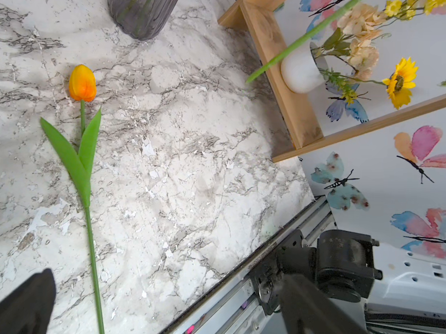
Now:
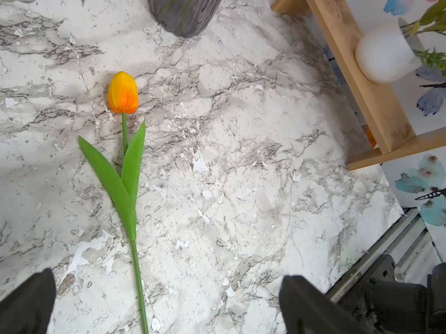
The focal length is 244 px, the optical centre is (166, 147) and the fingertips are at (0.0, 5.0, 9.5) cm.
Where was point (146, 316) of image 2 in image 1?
[96, 269]
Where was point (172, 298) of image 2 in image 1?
[119, 256]
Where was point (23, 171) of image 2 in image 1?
out of view
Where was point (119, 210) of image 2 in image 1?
[75, 182]
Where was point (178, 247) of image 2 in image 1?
[126, 216]
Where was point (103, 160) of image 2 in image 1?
[63, 140]
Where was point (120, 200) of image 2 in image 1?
[77, 174]
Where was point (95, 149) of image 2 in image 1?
[56, 130]
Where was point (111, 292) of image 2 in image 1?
[66, 249]
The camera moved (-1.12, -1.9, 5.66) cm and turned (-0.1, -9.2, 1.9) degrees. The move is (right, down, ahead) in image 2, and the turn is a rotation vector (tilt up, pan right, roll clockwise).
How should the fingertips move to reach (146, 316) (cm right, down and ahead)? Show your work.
In image 1: (96, 269)
Lens distortion: small
Corrected for the turn = (96, 269) rotated by (0.1, 9.2, -1.9) degrees = (141, 266)
Shift in y = 266 - 316 = -50 px
Pixels from centre = 266 - 147 = 119 px
Depth = (focal length · move down - pixels from centre · move ahead) / shift = (244 · (-1.9) - 119 · 5.66) / (-50) = (-463.6 - 673.54) / (-50) = -1137.14 / (-50) = 22.7 cm
Right of the camera ≈ -1.9 cm
Down from the camera ≈ 14.7 cm
Offset = (right, down, depth) - fingertips = (-1.9, 14.7, 22.7) - (0.0, 5.0, 9.5) = (-1.9, 9.7, 13.2) cm
Would the fingertips close on that exact spot? no
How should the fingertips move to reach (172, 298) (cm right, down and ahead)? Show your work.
In image 1: (119, 256)
Lens distortion: small
Corrected for the turn = (119, 256) rotated by (0.1, 9.2, -1.9) degrees = (162, 255)
Shift in y = 255 - 298 = -43 px
Pixels from centre = 255 - 147 = 108 px
Depth = (focal length · move down - pixels from centre · move ahead) / shift = (244 · (-1.9) - 108 · 5.66) / (-43) = (-463.6 - 611.28) / (-43) = -1074.88 / (-43) = 25.0 cm
Right of the camera ≈ 0.6 cm
Down from the camera ≈ 14.5 cm
Offset = (right, down, depth) - fingertips = (0.6, 14.5, 25.0) - (0.0, 5.0, 9.5) = (0.6, 9.5, 15.5) cm
Would the fingertips close on that exact spot? no
